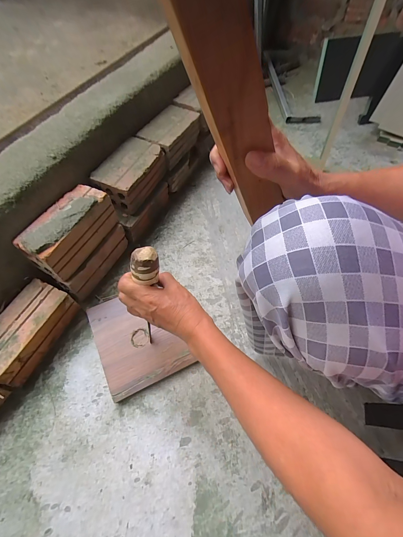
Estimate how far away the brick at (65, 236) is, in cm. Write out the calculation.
Edges: (106, 193), (38, 265)
Actual span ≈ 18.4 cm
Span in the image = √((106 - 38)² + (265 - 193)²) = 99 px
Focal length ≈ 250 px
Distance from the camera = focal length · actual span / span in the image = 250 · 18.4 / 99 = 46.5 cm
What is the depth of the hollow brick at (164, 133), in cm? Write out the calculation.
Edges: (136, 136), (199, 114)
Actual span ≈ 17.2 cm
Span in the image = √((199 - 136)² + (136 - 114)²) = 67 px
Distance from the camera = focal length · actual span / span in the image = 250 · 17.2 / 67 = 64.2 cm
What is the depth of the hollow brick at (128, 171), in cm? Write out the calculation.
Edges: (160, 146), (110, 198)
Actual span ≈ 16.2 cm
Span in the image = √((160 - 110)² + (198 - 146)²) = 72 px
Distance from the camera = focal length · actual span / span in the image = 250 · 16.2 / 72 = 56.2 cm
